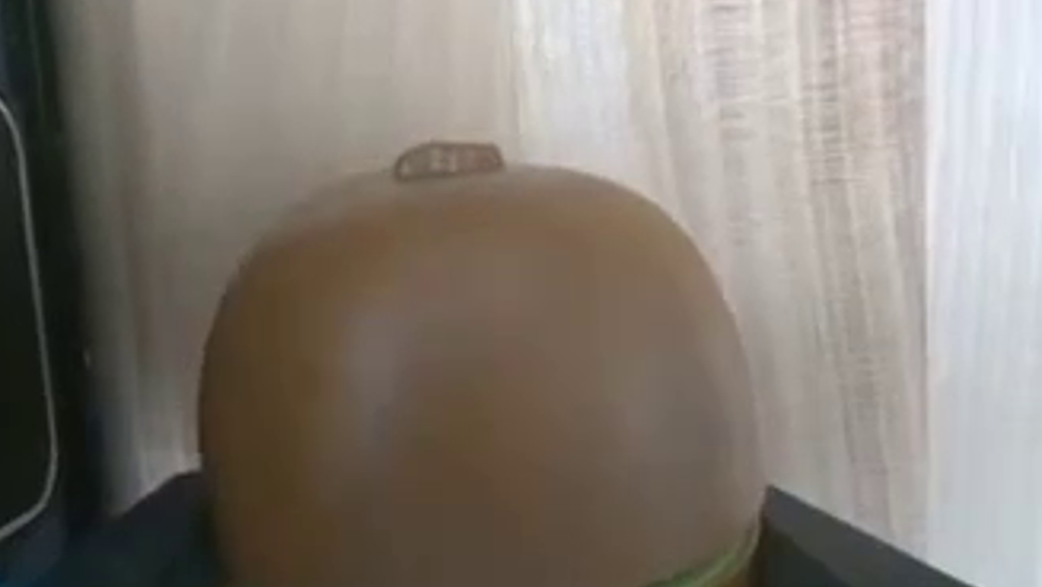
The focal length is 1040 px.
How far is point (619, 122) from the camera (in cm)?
12.0
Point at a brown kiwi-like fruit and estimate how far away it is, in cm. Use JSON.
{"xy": [479, 441], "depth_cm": 7.7}
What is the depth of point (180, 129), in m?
0.120
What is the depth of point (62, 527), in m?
0.117
